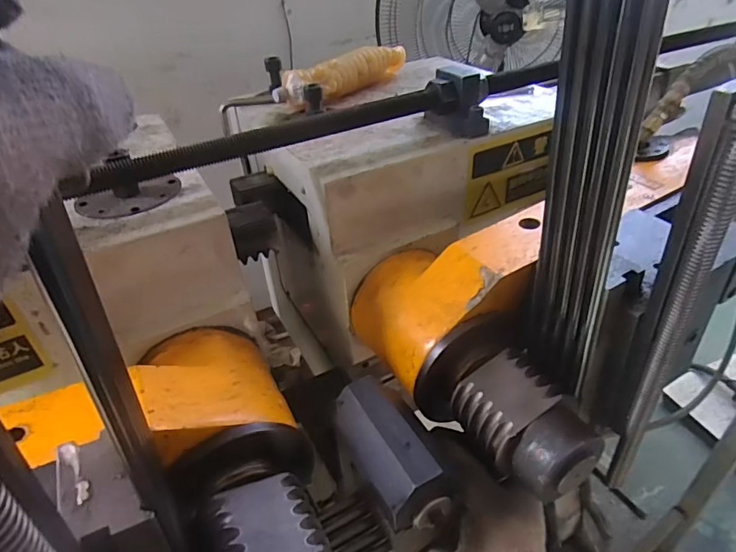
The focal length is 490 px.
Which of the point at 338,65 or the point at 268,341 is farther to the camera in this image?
the point at 268,341

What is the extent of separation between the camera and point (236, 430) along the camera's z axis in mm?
367

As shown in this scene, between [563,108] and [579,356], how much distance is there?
7.68 inches

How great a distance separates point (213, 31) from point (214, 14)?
0.159 ft

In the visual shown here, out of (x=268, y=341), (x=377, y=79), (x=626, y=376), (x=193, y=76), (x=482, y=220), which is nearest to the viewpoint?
(x=626, y=376)

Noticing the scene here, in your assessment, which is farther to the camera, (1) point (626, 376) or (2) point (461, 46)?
(2) point (461, 46)

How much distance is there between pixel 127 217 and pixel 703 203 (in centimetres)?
43.5

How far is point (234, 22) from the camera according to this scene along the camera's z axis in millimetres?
1542

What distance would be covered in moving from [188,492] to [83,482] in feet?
0.443

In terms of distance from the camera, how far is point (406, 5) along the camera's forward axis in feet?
5.120

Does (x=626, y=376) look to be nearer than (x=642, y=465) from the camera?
Yes

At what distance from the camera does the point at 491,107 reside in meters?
0.622

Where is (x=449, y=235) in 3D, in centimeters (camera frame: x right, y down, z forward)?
(9.1, -4.5, 54.8)

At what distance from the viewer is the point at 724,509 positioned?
1472 millimetres

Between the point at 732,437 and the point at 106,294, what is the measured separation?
1.268 metres

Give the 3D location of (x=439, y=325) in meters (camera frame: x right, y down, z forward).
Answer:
(0.065, 0.045, 0.445)

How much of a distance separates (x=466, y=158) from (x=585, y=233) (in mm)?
236

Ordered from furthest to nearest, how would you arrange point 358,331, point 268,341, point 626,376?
point 268,341
point 358,331
point 626,376

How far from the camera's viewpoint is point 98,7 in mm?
1334

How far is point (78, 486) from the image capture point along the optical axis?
0.238 meters

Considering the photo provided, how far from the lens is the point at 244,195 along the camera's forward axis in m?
0.609

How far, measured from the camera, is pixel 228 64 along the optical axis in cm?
156.8

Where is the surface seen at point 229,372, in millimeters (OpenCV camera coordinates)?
(-115, 80, 404)
